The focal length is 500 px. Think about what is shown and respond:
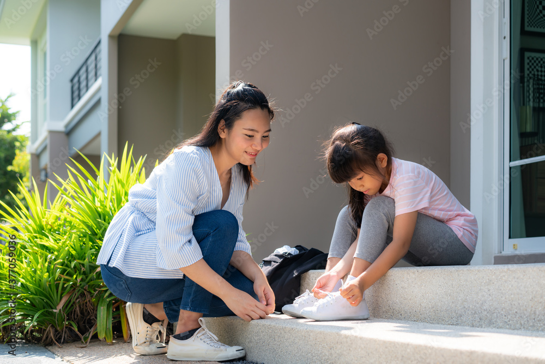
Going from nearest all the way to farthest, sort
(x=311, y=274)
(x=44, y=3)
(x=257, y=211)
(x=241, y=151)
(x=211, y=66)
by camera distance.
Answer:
(x=241, y=151), (x=311, y=274), (x=257, y=211), (x=211, y=66), (x=44, y=3)

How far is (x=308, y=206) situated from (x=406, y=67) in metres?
1.41

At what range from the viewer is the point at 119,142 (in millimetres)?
6617

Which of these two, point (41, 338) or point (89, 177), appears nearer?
point (41, 338)

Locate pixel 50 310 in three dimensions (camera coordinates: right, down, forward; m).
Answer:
(-1.09, 0.63, 2.45)

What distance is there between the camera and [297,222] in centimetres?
357

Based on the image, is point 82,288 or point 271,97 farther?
point 271,97

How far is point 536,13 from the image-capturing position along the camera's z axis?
8.62ft

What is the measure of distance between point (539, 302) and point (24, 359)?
6.33 feet

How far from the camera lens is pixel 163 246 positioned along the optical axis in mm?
1693

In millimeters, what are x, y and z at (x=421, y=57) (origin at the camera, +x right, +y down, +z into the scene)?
(1207, -1011, 4031)

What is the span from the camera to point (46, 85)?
10695 mm

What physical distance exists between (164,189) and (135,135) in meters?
5.19

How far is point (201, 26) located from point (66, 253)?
15.3 ft

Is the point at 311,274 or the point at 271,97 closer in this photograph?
the point at 311,274

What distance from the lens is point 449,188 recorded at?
13.5 ft

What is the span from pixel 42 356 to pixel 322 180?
2178 millimetres

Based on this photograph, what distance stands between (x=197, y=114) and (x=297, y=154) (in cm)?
359

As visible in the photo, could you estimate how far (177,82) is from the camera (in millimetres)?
7020

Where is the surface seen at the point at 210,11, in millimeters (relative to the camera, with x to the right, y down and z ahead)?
(-747, -2041, 5957)

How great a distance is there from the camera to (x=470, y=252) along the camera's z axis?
2.04m

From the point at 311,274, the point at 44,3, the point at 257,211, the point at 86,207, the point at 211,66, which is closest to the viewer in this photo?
the point at 311,274

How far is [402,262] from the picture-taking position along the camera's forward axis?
163 inches
